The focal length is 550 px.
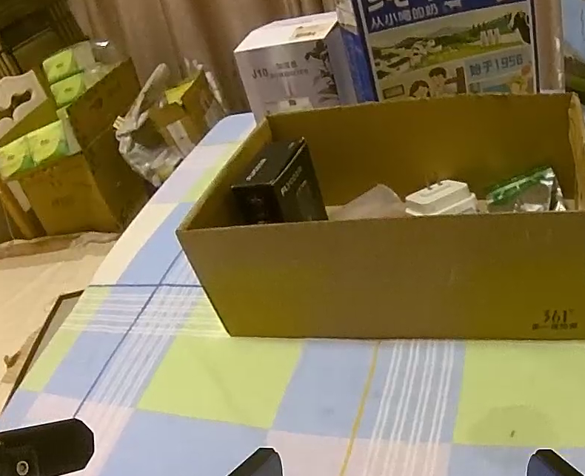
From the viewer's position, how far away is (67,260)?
4.565 feet

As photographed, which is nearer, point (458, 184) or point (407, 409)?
point (407, 409)

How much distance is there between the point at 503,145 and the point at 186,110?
976mm

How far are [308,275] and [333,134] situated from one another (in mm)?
211

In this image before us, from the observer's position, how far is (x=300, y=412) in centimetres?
43.0

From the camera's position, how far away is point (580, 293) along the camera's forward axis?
0.371m

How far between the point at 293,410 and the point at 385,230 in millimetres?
163

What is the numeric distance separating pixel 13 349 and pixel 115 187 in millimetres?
513

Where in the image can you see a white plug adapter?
[443,200]

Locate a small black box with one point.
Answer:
(281,183)

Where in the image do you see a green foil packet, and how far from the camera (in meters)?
(525,185), 0.539 meters

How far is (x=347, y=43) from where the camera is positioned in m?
0.654

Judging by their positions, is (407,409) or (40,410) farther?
(40,410)

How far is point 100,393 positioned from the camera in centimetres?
52.3

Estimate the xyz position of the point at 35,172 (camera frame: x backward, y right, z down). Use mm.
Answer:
(-1393, -705, -197)

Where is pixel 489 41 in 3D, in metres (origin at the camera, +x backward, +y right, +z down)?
(-0.614, 0.224, -0.245)

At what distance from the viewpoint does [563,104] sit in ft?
1.589

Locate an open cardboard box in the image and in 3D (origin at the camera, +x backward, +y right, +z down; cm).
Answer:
[406,282], at (-41.6, 8.7, 3.3)

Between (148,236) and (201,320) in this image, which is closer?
(201,320)

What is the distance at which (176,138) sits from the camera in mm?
1396

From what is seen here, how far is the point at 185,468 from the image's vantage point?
41.6 centimetres
